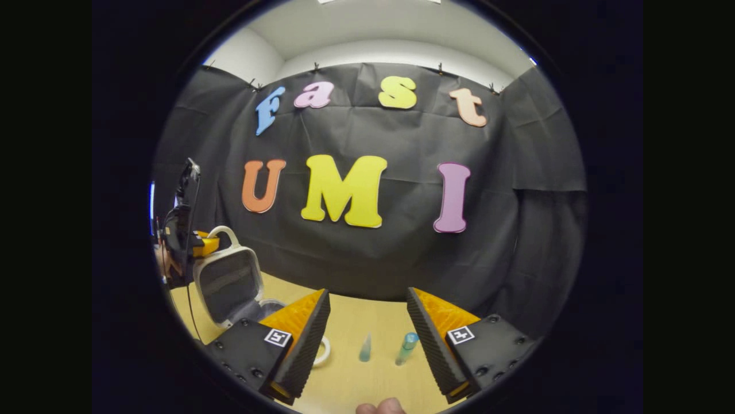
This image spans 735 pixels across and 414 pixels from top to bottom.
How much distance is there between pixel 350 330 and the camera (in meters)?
0.584

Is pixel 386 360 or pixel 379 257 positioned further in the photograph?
pixel 379 257

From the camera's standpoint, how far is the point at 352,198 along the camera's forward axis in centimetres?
81.5

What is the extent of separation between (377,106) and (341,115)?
187 mm

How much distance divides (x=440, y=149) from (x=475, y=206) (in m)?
0.338

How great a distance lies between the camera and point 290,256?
90.2 centimetres

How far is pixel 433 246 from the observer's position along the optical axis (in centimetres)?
79.3

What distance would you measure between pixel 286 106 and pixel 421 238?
3.613 ft

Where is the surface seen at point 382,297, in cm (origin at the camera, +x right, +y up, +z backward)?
(8.7, -40.4, -86.0)

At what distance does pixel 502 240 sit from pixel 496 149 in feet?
1.714

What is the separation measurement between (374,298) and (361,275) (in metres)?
0.155

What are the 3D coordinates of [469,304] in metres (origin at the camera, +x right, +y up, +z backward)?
(0.557, -0.480, -0.802)

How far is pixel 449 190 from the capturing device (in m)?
0.752

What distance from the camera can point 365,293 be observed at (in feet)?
2.854

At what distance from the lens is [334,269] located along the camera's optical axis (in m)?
0.874

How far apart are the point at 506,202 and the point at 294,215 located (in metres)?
1.058

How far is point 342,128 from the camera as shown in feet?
2.582

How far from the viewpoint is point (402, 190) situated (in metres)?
0.782

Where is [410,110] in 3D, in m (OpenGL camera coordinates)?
(0.224, 0.627, -0.734)

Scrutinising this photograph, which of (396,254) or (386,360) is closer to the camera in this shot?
(386,360)

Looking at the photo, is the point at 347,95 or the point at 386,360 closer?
the point at 386,360
